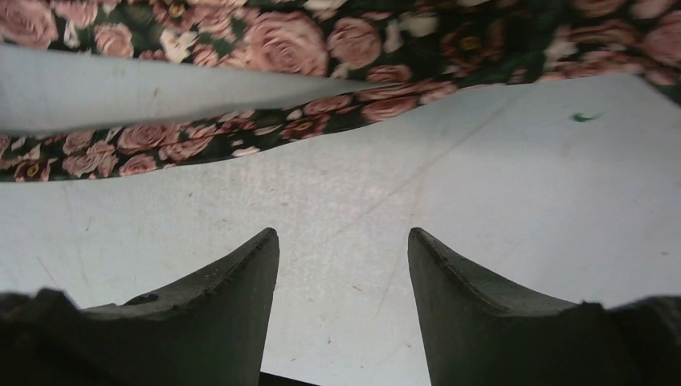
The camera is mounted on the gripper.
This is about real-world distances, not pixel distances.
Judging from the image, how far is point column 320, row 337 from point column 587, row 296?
Approximately 0.181 metres
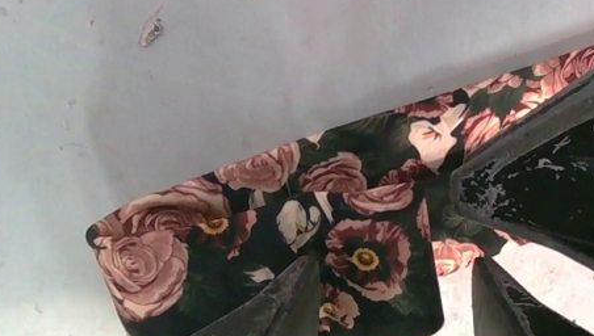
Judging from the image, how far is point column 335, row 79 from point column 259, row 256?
Approximately 0.053 metres
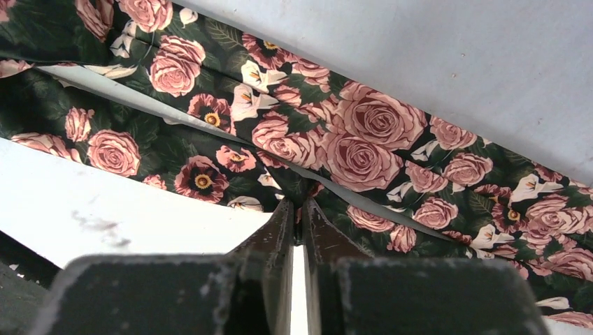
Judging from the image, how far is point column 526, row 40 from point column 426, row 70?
Approximately 0.040 metres
